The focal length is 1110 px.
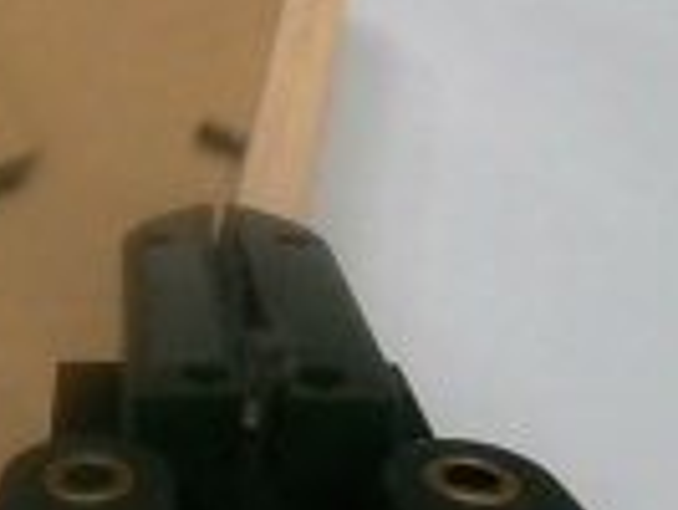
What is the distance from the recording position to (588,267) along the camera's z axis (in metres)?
0.195

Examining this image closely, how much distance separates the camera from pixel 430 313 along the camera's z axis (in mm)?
181

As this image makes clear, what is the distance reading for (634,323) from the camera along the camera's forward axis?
192mm

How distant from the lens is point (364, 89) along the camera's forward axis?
0.202 m

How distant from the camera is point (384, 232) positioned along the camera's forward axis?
187 millimetres

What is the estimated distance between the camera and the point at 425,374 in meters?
0.175

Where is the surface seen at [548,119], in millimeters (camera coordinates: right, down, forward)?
(36, -24, 210)

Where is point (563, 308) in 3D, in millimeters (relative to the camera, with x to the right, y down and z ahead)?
(35, 9, 189)

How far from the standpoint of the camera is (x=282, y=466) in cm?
8.0

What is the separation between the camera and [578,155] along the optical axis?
0.208 metres

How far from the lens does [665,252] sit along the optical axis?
0.202m
